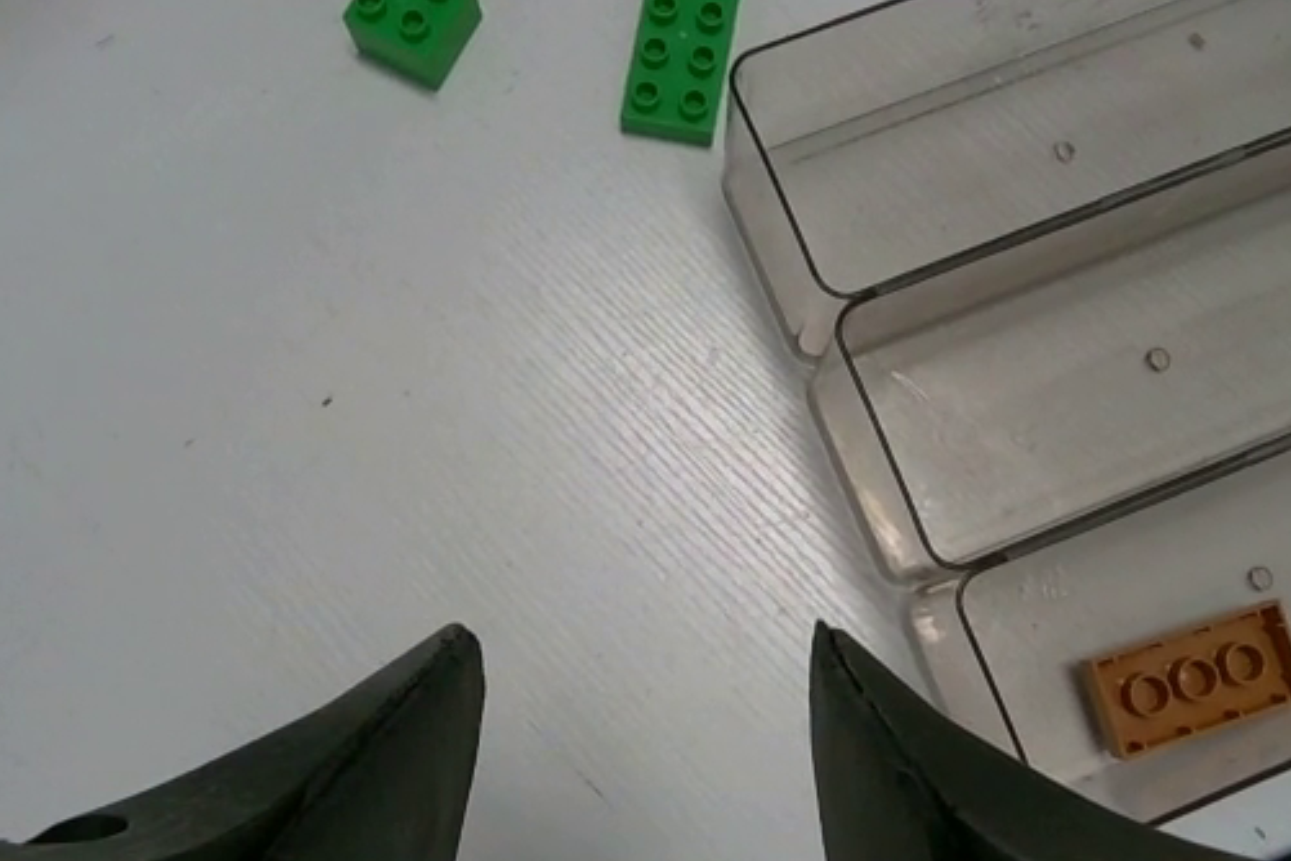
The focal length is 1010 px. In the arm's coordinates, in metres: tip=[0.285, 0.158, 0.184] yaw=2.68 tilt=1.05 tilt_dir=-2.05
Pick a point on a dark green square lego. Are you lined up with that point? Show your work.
Dark green square lego: pixel (413, 14)
Where the gripper would land if lowered straight down: (650, 681)
Error right in the picture ≈ -0.080 m
Error up in the picture ≈ 0.210 m
Picture right, in the arm's axes = (cos(yaw), sin(yaw)) = (cos(2.68), sin(2.68)) = (-0.895, 0.445)
Picture up, in the arm's axes = (-sin(yaw), cos(yaw)) = (-0.445, -0.895)
Move = error right × picture right + error up × picture up = -0.080 × (-0.895, 0.445) + 0.210 × (-0.445, -0.895) = (-0.022, -0.224) m
Target = tip + move = (0.285, 0.158) + (-0.022, -0.224) = (0.263, -0.066) m
Length of the move = √((-0.022)² + (-0.224)²) = 0.225 m
Lined up (within 0.02 m)? 0.225 ≥ 0.02, so no
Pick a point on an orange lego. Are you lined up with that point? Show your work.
Orange lego: pixel (1227, 671)
Where the gripper would land if lowered straight down: (650, 681)
Error right in the picture ≈ 0.177 m
Error up in the picture ≈ 0.003 m
Picture right, in the arm's axes = (cos(yaw), sin(yaw)) = (cos(2.68), sin(2.68)) = (-0.895, 0.445)
Picture up, in the arm's axes = (-sin(yaw), cos(yaw)) = (-0.445, -0.895)
Move = error right × picture right + error up × picture up = 0.177 × (-0.895, 0.445) + 0.003 × (-0.445, -0.895) = (-0.160, 0.076) m
Target = tip + move = (0.285, 0.158) + (-0.160, 0.076) = (0.125, 0.234) m
Length of the move = √((-0.160)² + 0.076²) = 0.177 m
Lined up (within 0.02 m)? 0.177 ≥ 0.02, so no
